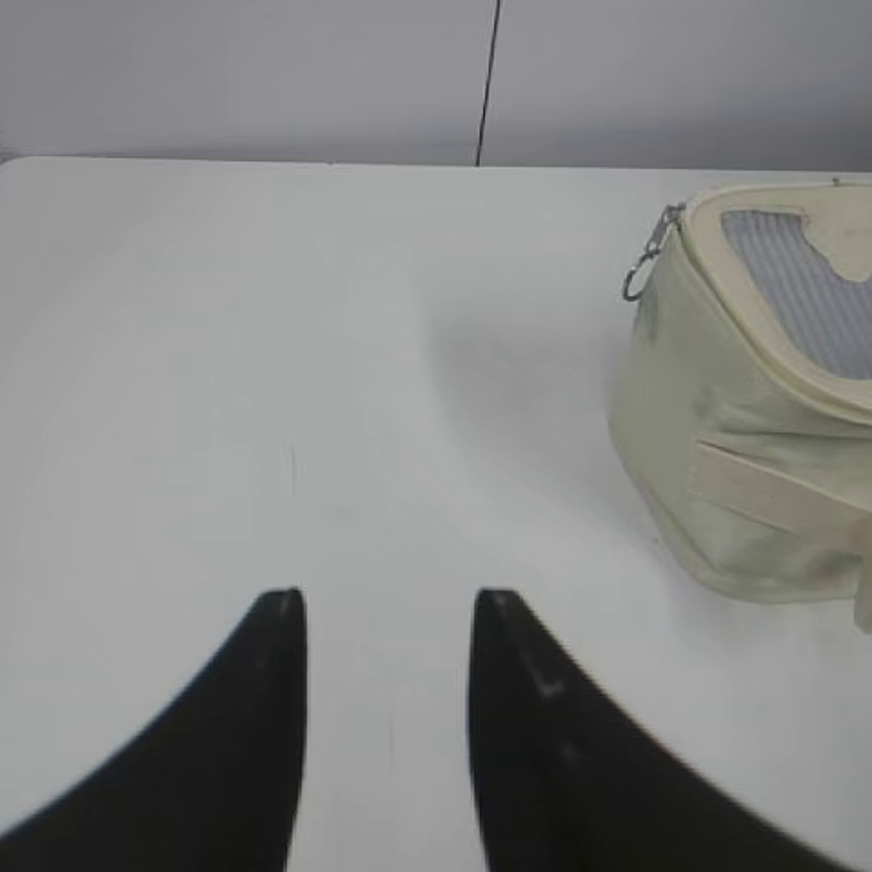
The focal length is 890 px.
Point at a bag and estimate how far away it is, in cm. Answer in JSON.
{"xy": [780, 413], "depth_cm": 29.4}
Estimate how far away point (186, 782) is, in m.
0.074
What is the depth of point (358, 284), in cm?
52.6
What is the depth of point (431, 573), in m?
0.384
